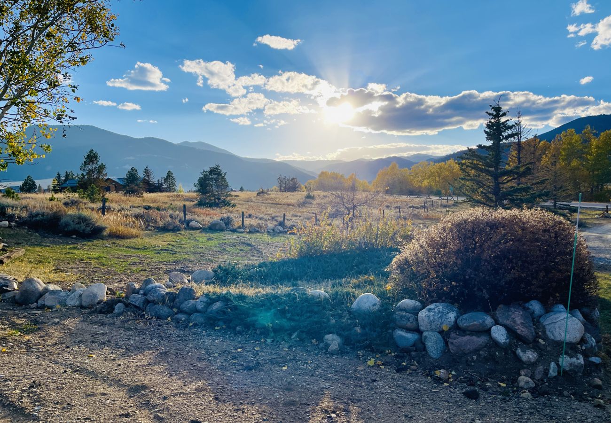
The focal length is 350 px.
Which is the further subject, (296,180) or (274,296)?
(296,180)

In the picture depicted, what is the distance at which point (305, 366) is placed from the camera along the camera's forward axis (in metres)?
4.04

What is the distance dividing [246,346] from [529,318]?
3533 millimetres

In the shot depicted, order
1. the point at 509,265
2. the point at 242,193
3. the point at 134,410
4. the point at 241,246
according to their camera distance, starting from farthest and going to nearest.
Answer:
the point at 242,193, the point at 241,246, the point at 509,265, the point at 134,410

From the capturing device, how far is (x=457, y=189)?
1464 cm

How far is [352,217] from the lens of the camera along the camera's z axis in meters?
16.5

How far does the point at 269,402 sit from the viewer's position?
331cm

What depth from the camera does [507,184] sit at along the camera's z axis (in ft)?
51.2

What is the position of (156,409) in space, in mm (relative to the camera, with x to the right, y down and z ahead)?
(-1332, 1774, 3129)

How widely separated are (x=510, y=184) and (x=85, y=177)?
29.1 metres

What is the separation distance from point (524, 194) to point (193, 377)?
38.1 feet

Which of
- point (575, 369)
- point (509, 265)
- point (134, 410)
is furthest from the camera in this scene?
point (509, 265)

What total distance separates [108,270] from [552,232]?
8.75 m

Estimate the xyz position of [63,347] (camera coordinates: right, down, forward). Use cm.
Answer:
(-298, 168, 430)

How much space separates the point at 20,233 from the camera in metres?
10.9

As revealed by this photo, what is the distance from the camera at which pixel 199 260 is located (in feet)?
33.2

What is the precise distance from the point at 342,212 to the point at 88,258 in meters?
17.6

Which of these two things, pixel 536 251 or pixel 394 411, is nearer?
pixel 394 411

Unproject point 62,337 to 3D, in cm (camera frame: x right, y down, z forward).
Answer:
(-319, 165, 458)

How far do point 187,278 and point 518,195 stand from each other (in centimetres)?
1054

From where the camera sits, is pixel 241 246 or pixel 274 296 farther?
pixel 241 246

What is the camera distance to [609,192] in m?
42.2

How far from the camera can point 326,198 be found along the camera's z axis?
154ft
